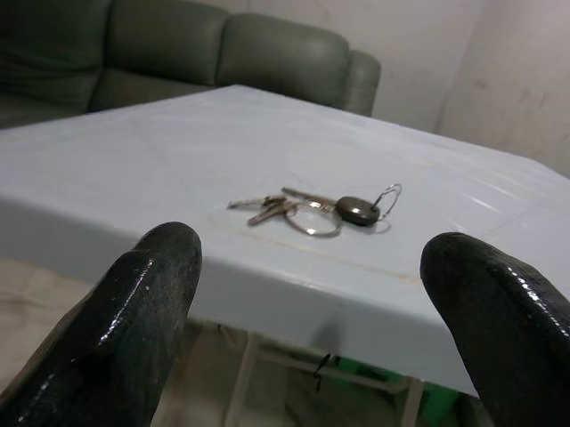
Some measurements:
the point at column 246, row 235 or the point at column 74, row 131 farther away ... The point at column 74, row 131
more distant: the point at column 517, row 353 or the point at column 459, row 250 ... The point at column 459, row 250
the point at column 306, row 331 observed depth ... 19 cm
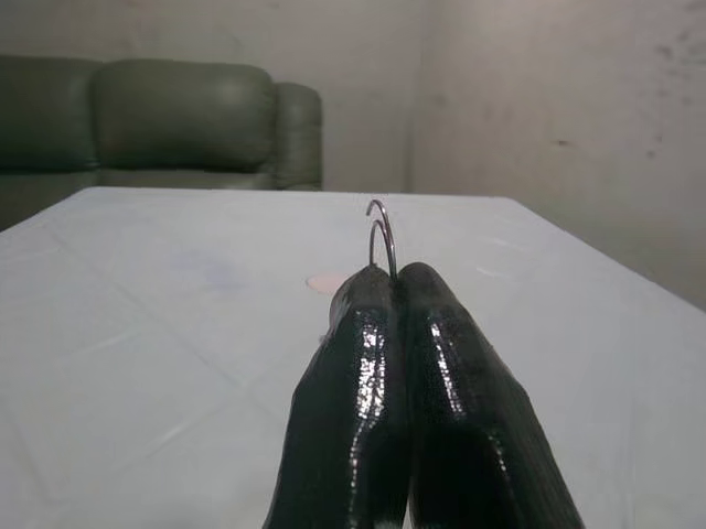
the point at column 33, row 297 or the point at column 223, row 209 farther away ... The point at column 223, row 209
more distant: the point at column 658, row 362 or the point at column 453, row 371 ... The point at column 658, row 362
the point at column 25, row 453 observed depth ... 23 cm
